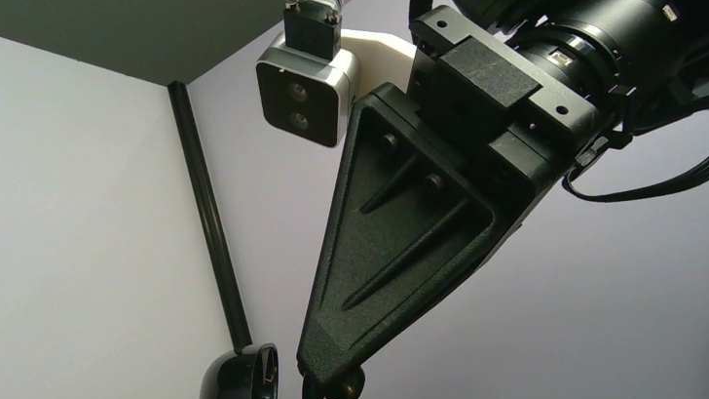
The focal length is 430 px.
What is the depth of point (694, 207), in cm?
50.3
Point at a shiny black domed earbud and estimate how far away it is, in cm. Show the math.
Pixel: (240, 383)
Opposite edges: (200, 398), (276, 398)
Size in pixels = 276 - 200 = 76 px
Actual size ~ 2.1 cm
Depth = focal length * actual size / size in pixels = 430 * 2.1 / 76 = 11.9 cm
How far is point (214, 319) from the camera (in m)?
0.834
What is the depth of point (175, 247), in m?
0.806
